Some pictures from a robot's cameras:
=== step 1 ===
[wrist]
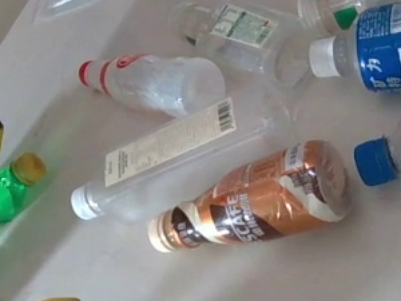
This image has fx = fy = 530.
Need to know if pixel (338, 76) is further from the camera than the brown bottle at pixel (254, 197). Yes
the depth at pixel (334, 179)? 346 mm
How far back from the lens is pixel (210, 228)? 386 mm
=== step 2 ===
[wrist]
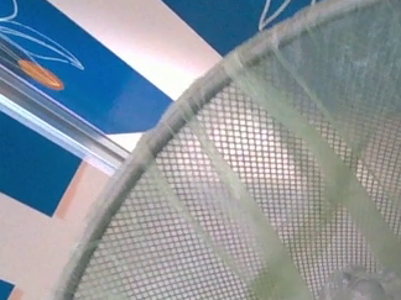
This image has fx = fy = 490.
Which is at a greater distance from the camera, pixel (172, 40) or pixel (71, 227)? Pixel (71, 227)
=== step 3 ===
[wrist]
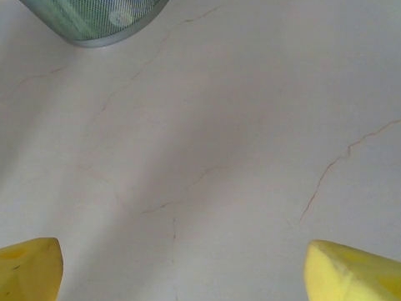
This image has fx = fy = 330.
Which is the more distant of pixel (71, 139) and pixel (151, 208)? Pixel (71, 139)
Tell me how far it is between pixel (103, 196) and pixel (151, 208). 61 mm
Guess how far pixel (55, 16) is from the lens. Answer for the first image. 743 mm
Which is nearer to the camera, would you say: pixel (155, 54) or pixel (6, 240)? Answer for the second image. Pixel (155, 54)
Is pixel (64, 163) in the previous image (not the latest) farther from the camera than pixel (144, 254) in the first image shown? Yes
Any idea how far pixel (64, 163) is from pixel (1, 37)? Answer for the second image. 228 mm
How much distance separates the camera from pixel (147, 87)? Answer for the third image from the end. 479 mm
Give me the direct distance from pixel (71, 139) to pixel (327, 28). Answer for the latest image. 335 mm
